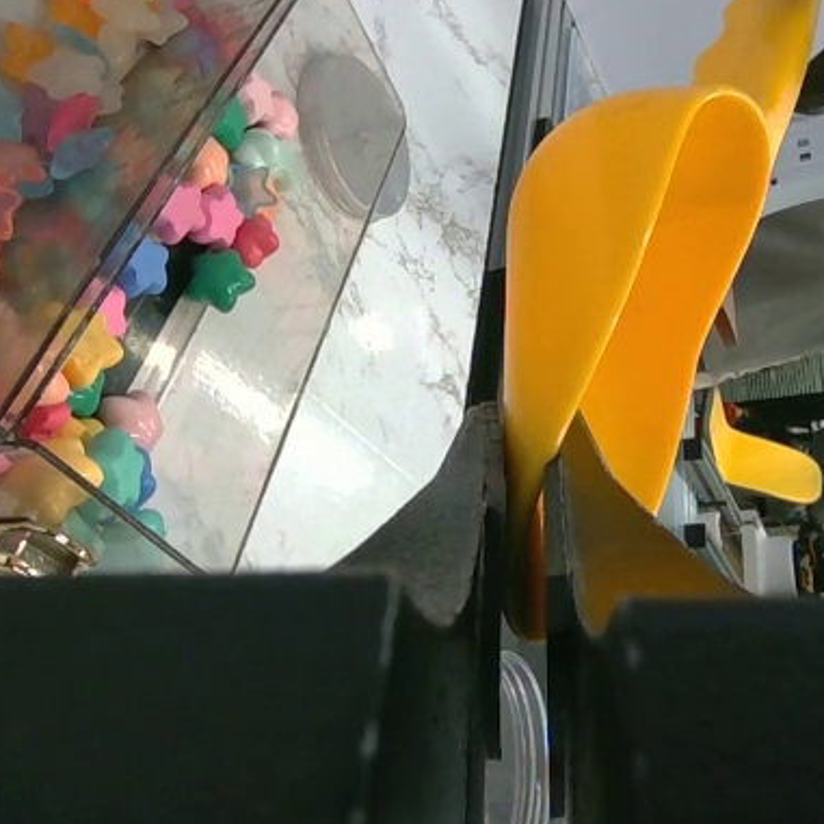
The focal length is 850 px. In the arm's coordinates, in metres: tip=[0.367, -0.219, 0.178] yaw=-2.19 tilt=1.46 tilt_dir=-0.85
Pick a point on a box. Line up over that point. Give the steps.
Box: pixel (48, 208)
Spot straight below the gripper: (83, 491)
Error right in the image: about -0.004 m
Error up in the image: about 0.083 m
Image right, in the arm's axes = (cos(yaw), sin(yaw)) = (cos(-2.19), sin(-2.19)) = (-0.580, -0.814)
Image up, in the arm's axes = (-sin(yaw), cos(yaw)) = (0.814, -0.580)
Move = error right * image right + error up * image up = -0.004 * (-0.580, -0.814) + 0.083 * (0.814, -0.580) = (0.070, -0.045) m
Goal = tip + move = (0.367, -0.219) + (0.070, -0.045) = (0.437, -0.264) m
Distance to move = sqrt(0.070^2 + (-0.045)^2) = 0.083 m
Lined up already (within 0.02 m)? 0.083 >= 0.02, so no
